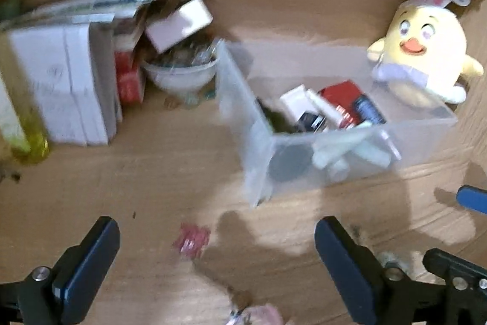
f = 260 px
Operator: More than 4 cm wide: is that true of the small pink charm seen at (192, 240)? True or false?
Robot: False
Operator: please estimate depth for the small pink charm seen at (192, 240)
In cm, please.
Robot: 19.3 cm
Operator: Which is further off, the yellow-green bottle seen at (1, 78) or the yellow chick plush seen at (420, 57)?
Robot: The yellow chick plush
Operator: How far apart are the small pink charm seen at (192, 240) and the yellow chick plush seen at (420, 57) in real space, point to point in cm?
Robot: 38.4 cm
